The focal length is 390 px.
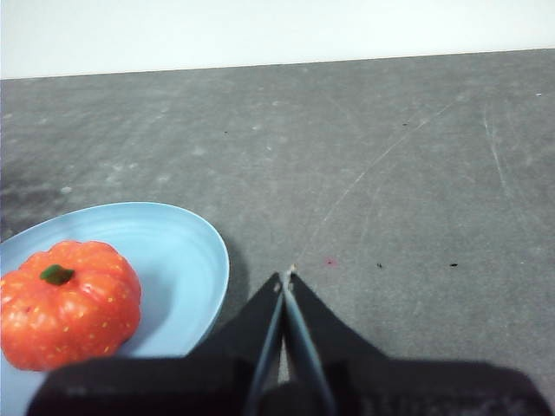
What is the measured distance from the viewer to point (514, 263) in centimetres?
28.3

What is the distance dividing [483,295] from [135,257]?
0.259 meters

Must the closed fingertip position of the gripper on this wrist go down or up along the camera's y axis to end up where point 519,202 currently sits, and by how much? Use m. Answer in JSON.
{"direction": "up", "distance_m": 0.030}

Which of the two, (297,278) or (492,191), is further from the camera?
(492,191)

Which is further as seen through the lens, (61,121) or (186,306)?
(61,121)

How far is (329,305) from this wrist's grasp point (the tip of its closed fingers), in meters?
0.142

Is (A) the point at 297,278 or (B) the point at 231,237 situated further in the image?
(B) the point at 231,237

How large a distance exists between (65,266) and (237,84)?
0.492m

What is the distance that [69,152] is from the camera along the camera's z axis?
19.22 inches

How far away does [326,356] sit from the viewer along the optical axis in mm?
79

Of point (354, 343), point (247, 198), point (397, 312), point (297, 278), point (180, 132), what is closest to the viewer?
point (354, 343)

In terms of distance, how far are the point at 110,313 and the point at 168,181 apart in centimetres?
21.5

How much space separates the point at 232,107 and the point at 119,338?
41.0 cm

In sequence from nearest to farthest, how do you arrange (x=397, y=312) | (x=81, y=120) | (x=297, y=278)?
(x=297, y=278)
(x=397, y=312)
(x=81, y=120)

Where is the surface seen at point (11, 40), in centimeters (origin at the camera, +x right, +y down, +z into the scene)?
(-52.3, -32.0, 74.7)

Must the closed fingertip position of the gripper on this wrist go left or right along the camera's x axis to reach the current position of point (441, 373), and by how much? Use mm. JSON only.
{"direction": "right", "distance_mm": 22}

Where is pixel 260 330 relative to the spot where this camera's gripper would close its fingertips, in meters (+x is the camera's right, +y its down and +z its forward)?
(-0.005, 0.002, -0.044)

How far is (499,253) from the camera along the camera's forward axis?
0.293 m

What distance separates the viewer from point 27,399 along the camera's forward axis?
0.222 m

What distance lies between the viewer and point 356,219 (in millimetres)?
339

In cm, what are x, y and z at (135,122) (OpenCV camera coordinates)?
(-21.0, -11.9, 55.3)

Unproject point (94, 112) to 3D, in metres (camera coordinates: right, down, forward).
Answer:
(-0.288, -0.144, 0.598)

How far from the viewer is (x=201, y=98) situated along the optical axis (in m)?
0.614

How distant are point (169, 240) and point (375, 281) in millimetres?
168

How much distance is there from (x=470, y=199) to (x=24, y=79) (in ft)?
2.781

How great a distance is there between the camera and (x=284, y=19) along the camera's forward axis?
0.696 meters

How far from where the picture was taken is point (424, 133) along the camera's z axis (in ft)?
1.502
